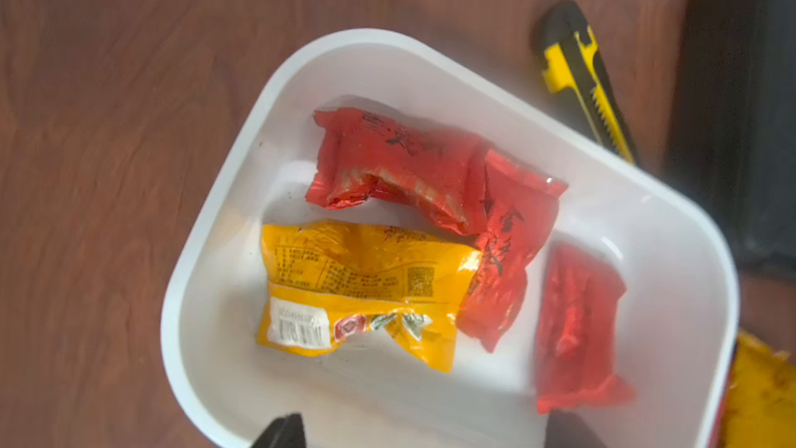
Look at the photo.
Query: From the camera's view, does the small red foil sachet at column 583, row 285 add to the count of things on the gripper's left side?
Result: no
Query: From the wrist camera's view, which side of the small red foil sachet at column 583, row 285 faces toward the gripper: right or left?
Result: left
